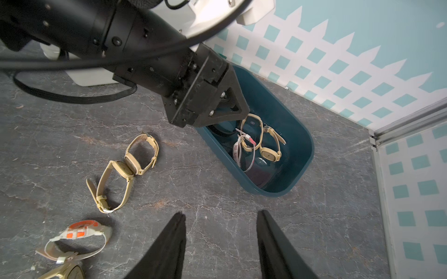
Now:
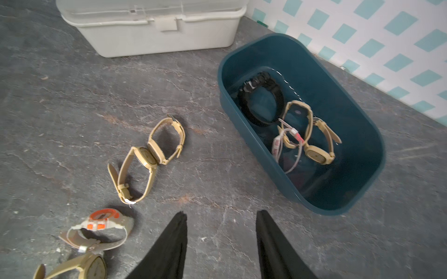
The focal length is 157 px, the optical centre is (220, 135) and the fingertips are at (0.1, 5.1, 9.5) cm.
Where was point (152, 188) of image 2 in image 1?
[130, 197]
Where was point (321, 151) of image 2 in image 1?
[271, 151]
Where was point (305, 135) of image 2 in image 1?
[259, 140]
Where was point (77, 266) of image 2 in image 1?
[57, 273]
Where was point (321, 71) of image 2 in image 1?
[264, 90]
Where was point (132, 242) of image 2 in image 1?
[111, 249]
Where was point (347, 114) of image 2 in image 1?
[286, 121]
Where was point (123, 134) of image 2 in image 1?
[100, 152]
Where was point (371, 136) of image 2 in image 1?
[304, 135]
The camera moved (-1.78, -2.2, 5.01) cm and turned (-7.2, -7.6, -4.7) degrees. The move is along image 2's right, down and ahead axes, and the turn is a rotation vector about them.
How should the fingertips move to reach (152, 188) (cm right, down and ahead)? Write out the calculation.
In image 1: (130, 197)
Lens distortion: small
Without the rotation = (130, 197) rotated by (7.2, 7.6, 4.7) degrees = (155, 166)
Shift in y = 166 - 188 = -22 px
Pixels from centre = 166 - 135 = 31 px
Depth = (focal length · move down - pixels from centre · move ahead) / shift = (157 · (-2.2) - 31 · 5.01) / (-22) = (-345.4 - 155.31) / (-22) = -500.71 / (-22) = 22.8 cm
Right of the camera ≈ -9.8 cm
Down from the camera ≈ 7.2 cm
From the fingertips = (right, down, depth) - fingertips = (-9.8, 7.2, 22.8) - (0.1, 5.1, 9.5) = (-9.9, 2.1, 13.3) cm
Is that point where the fingertips would close? no
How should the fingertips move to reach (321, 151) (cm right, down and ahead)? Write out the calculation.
In image 1: (271, 151)
Lens distortion: small
Without the rotation = (271, 151) rotated by (7.2, 7.6, 4.7) degrees = (294, 137)
Shift in x = 294 - 321 = -27 px
Pixels from centre = 294 - 220 = 74 px
Depth = (focal length · move right - pixels from centre · move ahead) / shift = (157 · (-1.78) - 74 · 5.01) / (-27) = (-279.46 - 370.74) / (-27) = -650.2 / (-27) = 24.1 cm
Right of the camera ≈ 15.6 cm
Down from the camera ≈ 2.3 cm
From the fingertips = (right, down, depth) - fingertips = (15.6, 2.3, 24.1) - (0.1, 5.1, 9.5) = (15.5, -2.8, 14.6) cm
Is that point where the fingertips would close? no
